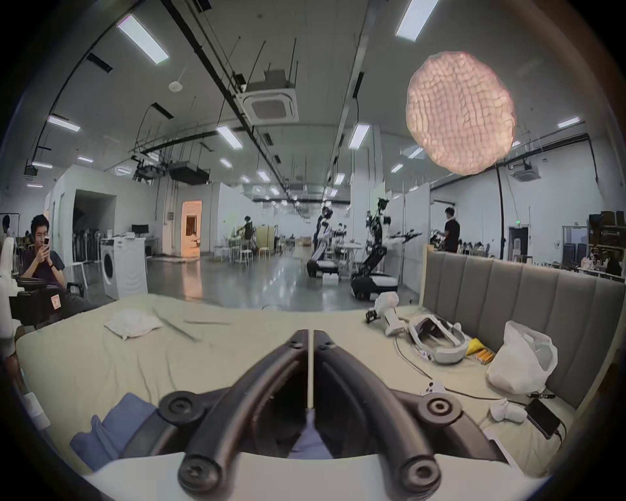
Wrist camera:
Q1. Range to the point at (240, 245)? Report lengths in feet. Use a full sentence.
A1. The photo places the point at (240, 245) at a depth of 19.4 ft.

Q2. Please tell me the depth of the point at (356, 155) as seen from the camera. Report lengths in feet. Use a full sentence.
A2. The distance from the camera to the point at (356, 155) is 18.7 ft.

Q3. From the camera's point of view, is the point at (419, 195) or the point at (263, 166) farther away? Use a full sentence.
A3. Of the two, the point at (263, 166) and the point at (419, 195), the farther is the point at (263, 166).

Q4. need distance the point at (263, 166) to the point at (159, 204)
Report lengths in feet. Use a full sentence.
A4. The point at (263, 166) and the point at (159, 204) are 14.6 ft apart.

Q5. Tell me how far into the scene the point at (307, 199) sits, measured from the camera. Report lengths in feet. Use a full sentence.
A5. The range from the camera to the point at (307, 199) is 23.3 ft.

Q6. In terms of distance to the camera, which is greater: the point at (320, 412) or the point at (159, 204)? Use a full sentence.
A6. Of the point at (320, 412) and the point at (159, 204), the more distant from the viewpoint is the point at (159, 204).

